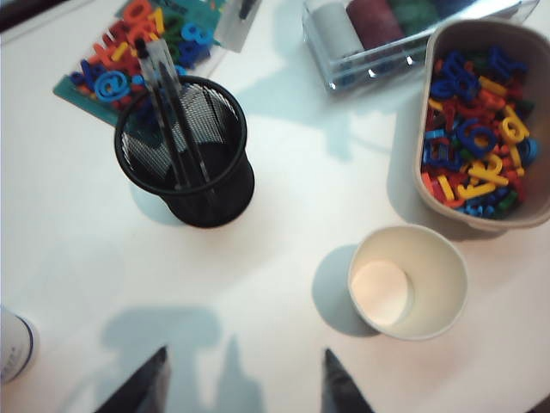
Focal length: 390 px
The straight-line distance between the gripper tips and the pen container seen at (203, 204) is 9.7 inches.
To grasp the cup seen at (407, 274), the jaws have to slide right.
The along-axis distance from the fingertips to the cup seen at (407, 274) works out to 7.6 inches.
